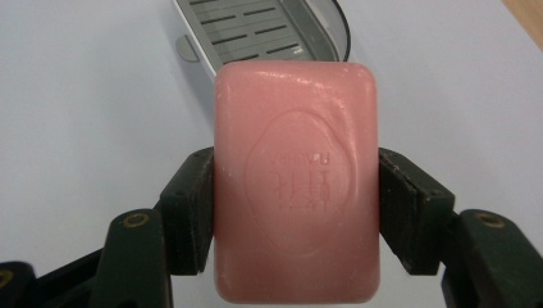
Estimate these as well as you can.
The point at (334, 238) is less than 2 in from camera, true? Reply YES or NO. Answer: NO.
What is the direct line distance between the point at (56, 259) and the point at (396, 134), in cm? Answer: It's about 24 cm.
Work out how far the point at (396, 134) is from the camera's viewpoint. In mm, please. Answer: About 204 mm.
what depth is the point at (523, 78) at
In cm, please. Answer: Somewhere near 22 cm.
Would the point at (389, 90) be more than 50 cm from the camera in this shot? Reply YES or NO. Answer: NO.
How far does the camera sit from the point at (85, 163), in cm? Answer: The depth is 19 cm.
